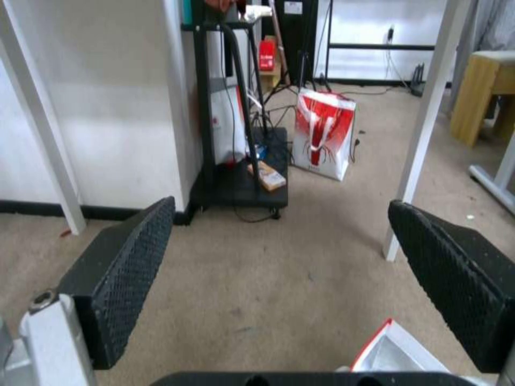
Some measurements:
From the image, the width of the bag at (324, 119) is estimated at one foot.
In this image, the depth of the black stand at (226, 185) is roughly four feet.
The estimated depth of the bag at (324, 119) from the camera is four feet.
